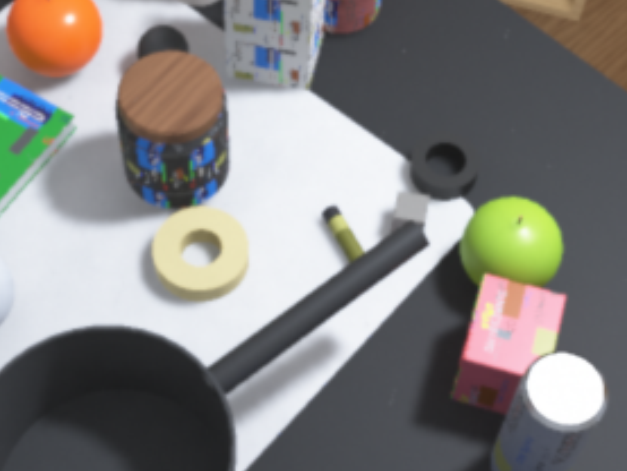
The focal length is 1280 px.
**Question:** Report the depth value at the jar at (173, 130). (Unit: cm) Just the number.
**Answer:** 90.9

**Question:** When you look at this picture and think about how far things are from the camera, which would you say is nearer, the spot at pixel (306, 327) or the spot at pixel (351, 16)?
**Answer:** spot at pixel (306, 327)

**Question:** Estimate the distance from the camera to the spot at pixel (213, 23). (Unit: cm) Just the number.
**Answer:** 109.2

